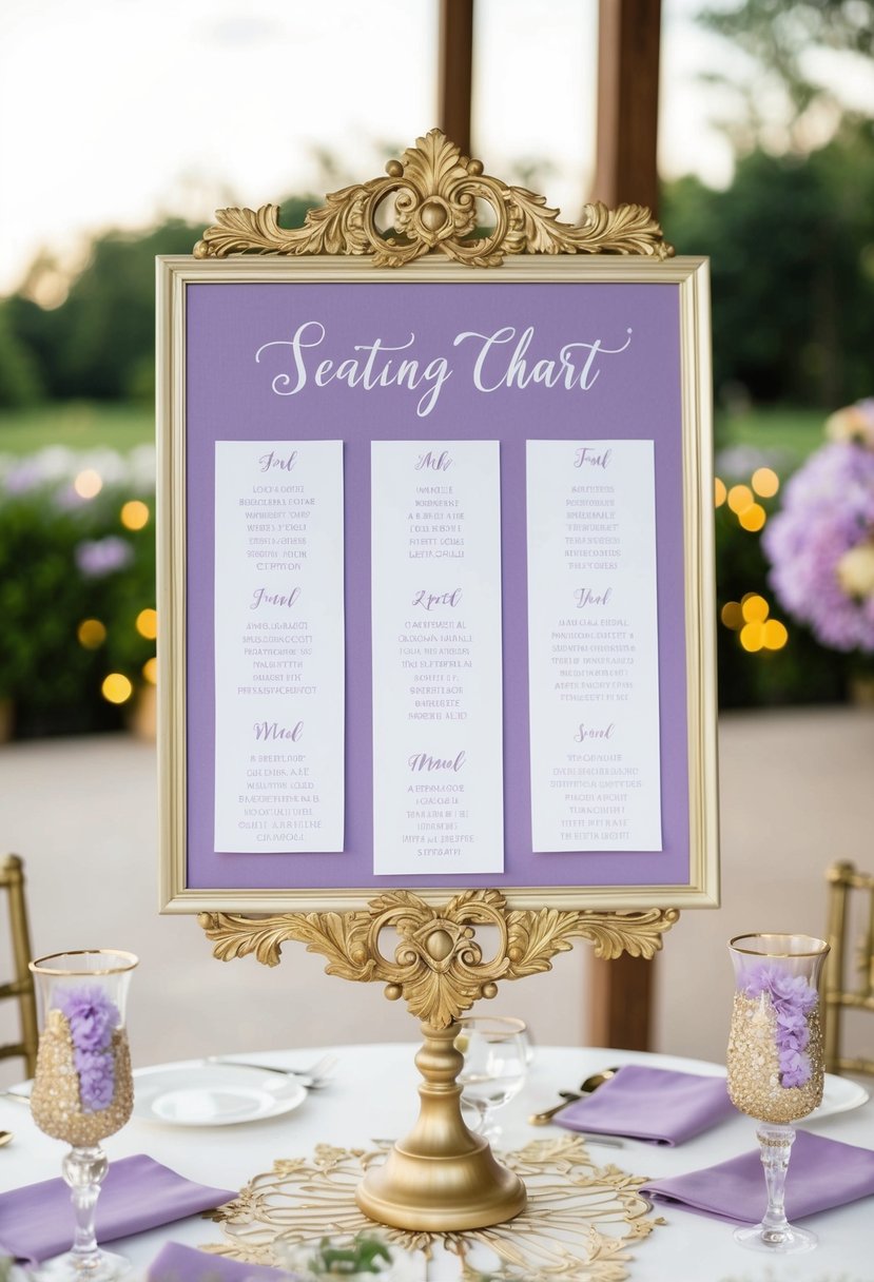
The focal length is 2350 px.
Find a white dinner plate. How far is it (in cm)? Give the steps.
Position in the image: (213, 1093)
Edge pixels: (134, 1095), (305, 1093)
Span in the image = sqrt((305 - 134)**2 + (1095 - 1093)**2) = 171 px
Actual span ~ 15.3 cm
Distance = focal length * actual span / span in the image = 2350 * 15.3 / 171 = 210.3 cm
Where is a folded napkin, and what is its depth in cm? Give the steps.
Position in the image: (652, 1105)
Edge pixels: (557, 1114), (730, 1100)
Span in the image = sqrt((730 - 557)**2 + (1114 - 1100)**2) = 174 px
Actual span ~ 15.1 cm
Distance = focal length * actual span / span in the image = 2350 * 15.1 / 174 = 203.9 cm
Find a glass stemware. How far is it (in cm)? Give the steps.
Position in the image: (777, 1063)
Edge pixels: (774, 1253), (777, 935)
Span in the image = sqrt((777 - 774)**2 + (1253 - 935)**2) = 318 px
Actual span ~ 23.6 cm
Distance = focal length * actual span / span in the image = 2350 * 23.6 / 318 = 174.4 cm
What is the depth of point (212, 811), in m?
1.861
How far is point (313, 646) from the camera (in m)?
1.861
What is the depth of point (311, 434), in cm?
188.0
